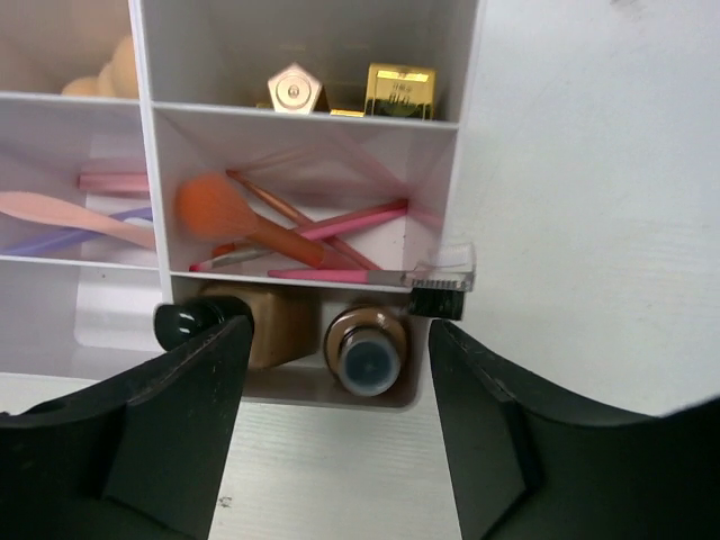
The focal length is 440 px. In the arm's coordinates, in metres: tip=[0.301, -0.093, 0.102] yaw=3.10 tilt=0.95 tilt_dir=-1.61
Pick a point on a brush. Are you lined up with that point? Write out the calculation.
Brush: pixel (210, 208)
Where the gripper would land if lowered vertically: (340, 325)
Offset right in the picture ~ -0.044 m
Offset up in the picture ~ 0.039 m
Picture right, in the arm's axes = (cos(yaw), sin(yaw)) = (cos(3.10), sin(3.10)) = (-0.999, 0.042)
Picture up, in the arm's axes = (-sin(yaw), cos(yaw)) = (-0.042, -0.999)
Move = offset right * picture right + offset up * picture up = -0.044 * (-0.999, 0.042) + 0.039 * (-0.042, -0.999) = (0.042, -0.041) m
Goal = tip + move = (0.301, -0.093) + (0.042, -0.041) = (0.343, -0.134) m
Length of the move = sqrt(0.042**2 + (-0.041)**2) = 0.059 m
Lined up (within 0.02 m)? 0.059 >= 0.02, so no
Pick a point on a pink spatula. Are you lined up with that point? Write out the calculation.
Pink spatula: pixel (24, 205)
Where the gripper would land if lowered vertically: (340, 325)
Offset right in the picture ~ -0.136 m
Offset up in the picture ~ 0.049 m
Picture right, in the arm's axes = (cos(yaw), sin(yaw)) = (cos(3.10), sin(3.10)) = (-0.999, 0.042)
Picture up, in the arm's axes = (-sin(yaw), cos(yaw)) = (-0.042, -0.999)
Move = offset right * picture right + offset up * picture up = -0.136 * (-0.999, 0.042) + 0.049 * (-0.042, -0.999) = (0.134, -0.055) m
Goal = tip + move = (0.301, -0.093) + (0.134, -0.055) = (0.435, -0.148) m
Length of the move = sqrt(0.134**2 + (-0.055)**2) = 0.145 m
Lined up (within 0.02 m)? 0.145 >= 0.02, so no
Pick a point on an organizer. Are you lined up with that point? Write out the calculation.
Organizer: pixel (79, 304)
Where the gripper would land if lowered vertically: (340, 325)
Offset right in the picture ~ -0.147 m
Offset up in the picture ~ 0.007 m
Picture right, in the arm's axes = (cos(yaw), sin(yaw)) = (cos(3.10), sin(3.10)) = (-0.999, 0.042)
Picture up, in the arm's axes = (-sin(yaw), cos(yaw)) = (-0.042, -0.999)
Move = offset right * picture right + offset up * picture up = -0.147 * (-0.999, 0.042) + 0.007 * (-0.042, -0.999) = (0.147, -0.013) m
Goal = tip + move = (0.301, -0.093) + (0.147, -0.013) = (0.448, -0.106) m
Length of the move = sqrt(0.147**2 + (-0.013)**2) = 0.148 m
Lined up (within 0.02 m)? 0.148 >= 0.02, so no
